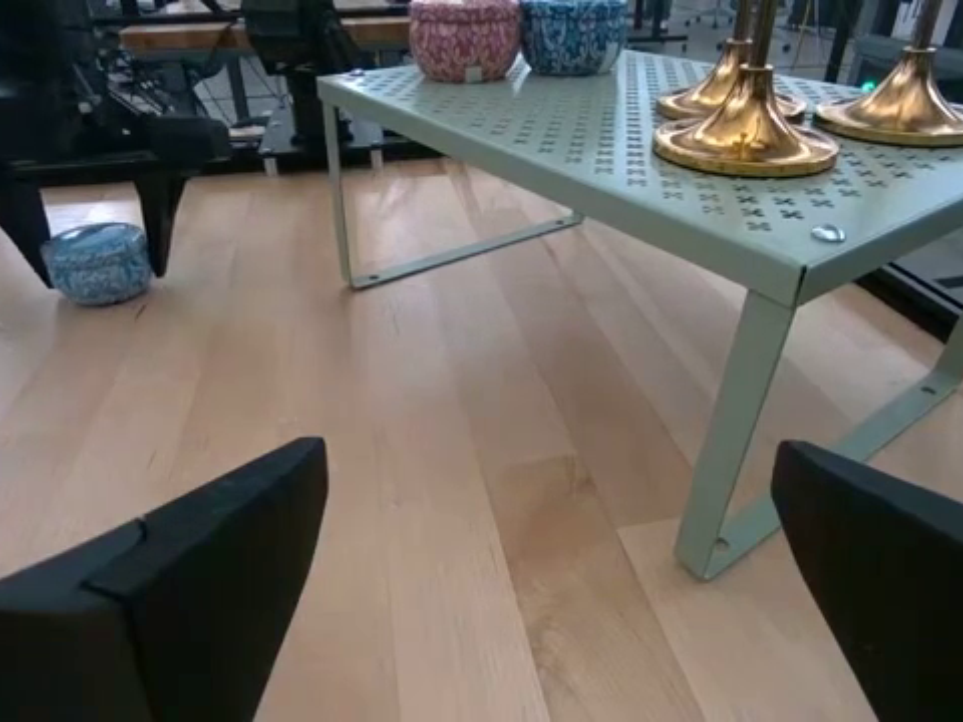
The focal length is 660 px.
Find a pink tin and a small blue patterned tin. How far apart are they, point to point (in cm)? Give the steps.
Pink tin: at (466, 41), depth ≈ 35.0 cm
Small blue patterned tin: at (572, 43), depth ≈ 36.4 cm
Gap across the image ≈ 5.9 cm
Depth gap = 36.4 − 35.0 = 1.4 cm
Straight-line distance = √(gap across the image² + depth gap²) = √(5.9² + 1.4²) = 6.1 cm
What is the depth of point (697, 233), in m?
0.19
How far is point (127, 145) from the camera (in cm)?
41.6
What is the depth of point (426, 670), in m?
0.22
